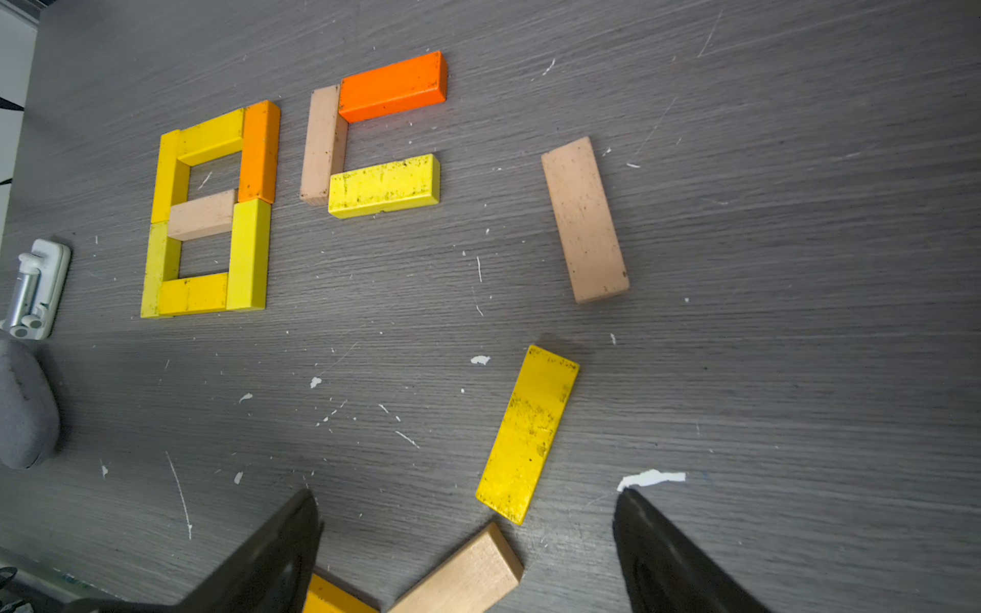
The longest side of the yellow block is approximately 9 cm.
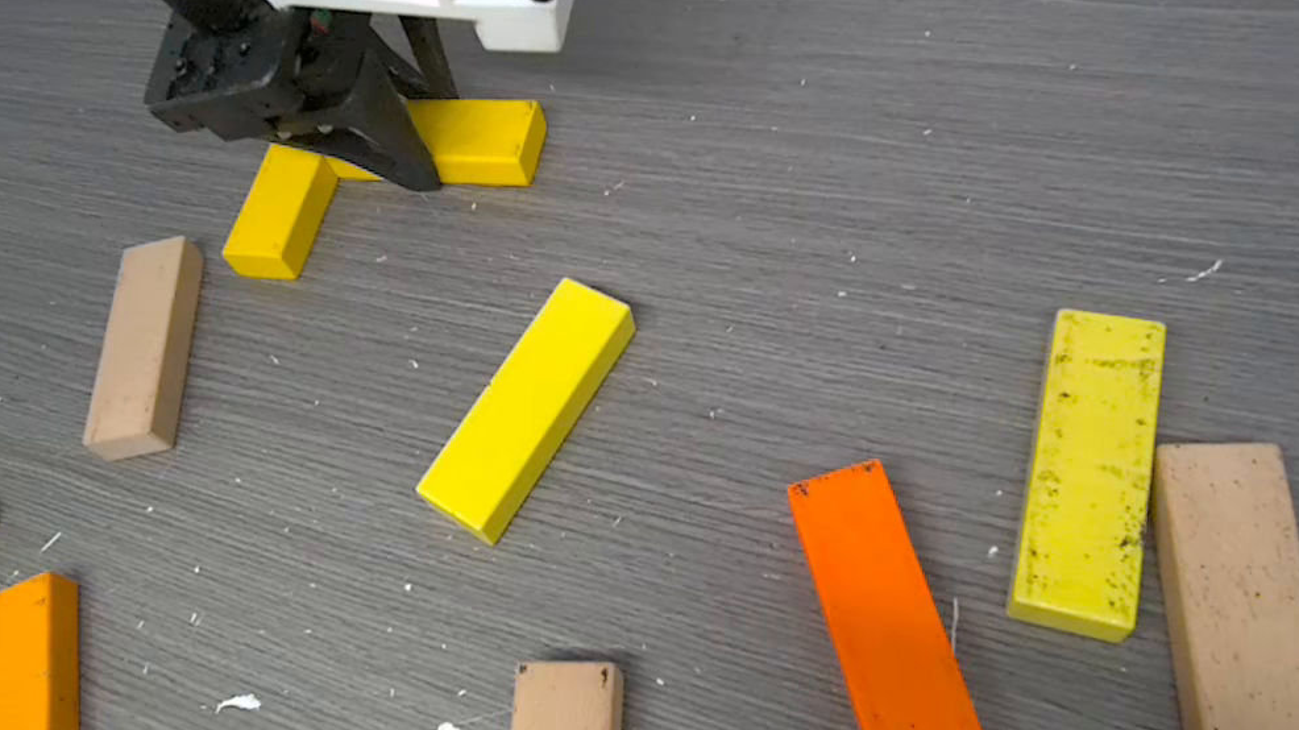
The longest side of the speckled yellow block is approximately 9 cm.
